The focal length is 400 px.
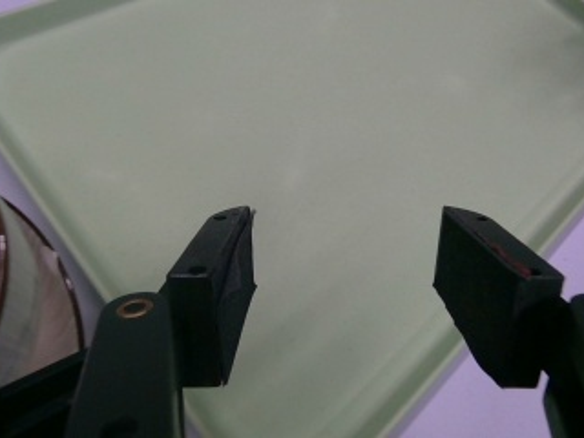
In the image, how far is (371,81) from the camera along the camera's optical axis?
0.238 metres

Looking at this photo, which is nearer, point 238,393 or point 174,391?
point 174,391

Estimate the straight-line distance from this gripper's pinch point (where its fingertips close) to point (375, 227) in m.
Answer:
0.086

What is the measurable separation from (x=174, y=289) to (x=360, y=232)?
0.131 m

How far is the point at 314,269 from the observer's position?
18.0cm

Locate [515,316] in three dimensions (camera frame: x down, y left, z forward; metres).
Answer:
(0.018, -0.041, 0.071)

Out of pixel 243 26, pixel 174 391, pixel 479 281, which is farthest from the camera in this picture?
pixel 243 26

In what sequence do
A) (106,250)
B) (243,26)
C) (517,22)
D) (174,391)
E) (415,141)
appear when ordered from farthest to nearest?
(517,22)
(243,26)
(415,141)
(106,250)
(174,391)

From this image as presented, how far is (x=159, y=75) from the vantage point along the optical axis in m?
0.217

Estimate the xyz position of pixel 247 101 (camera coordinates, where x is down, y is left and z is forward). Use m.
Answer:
(-0.064, 0.024, 0.218)

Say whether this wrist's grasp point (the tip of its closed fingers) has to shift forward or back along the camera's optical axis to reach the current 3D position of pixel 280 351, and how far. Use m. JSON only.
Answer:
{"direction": "forward", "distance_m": 0.049}

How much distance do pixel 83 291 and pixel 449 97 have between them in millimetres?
224

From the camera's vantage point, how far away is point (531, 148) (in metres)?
0.233

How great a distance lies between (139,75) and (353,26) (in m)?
0.139

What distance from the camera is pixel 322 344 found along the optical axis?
16.6cm

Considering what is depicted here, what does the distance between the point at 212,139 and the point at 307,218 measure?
64mm

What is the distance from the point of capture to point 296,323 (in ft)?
0.552

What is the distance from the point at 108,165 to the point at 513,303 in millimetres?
179

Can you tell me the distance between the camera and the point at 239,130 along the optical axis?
0.685 feet

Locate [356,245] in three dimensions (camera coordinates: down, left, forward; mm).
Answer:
(13, -31, 189)

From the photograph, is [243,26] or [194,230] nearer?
[194,230]

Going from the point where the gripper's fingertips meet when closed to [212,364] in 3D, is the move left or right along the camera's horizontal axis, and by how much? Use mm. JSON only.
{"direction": "left", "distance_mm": 30}

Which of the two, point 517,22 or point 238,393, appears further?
point 517,22

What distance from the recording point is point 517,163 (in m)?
0.225

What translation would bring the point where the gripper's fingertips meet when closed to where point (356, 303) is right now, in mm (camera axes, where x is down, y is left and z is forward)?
(30, -15, 63)

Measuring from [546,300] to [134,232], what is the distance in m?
0.158

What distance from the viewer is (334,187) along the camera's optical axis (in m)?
0.201
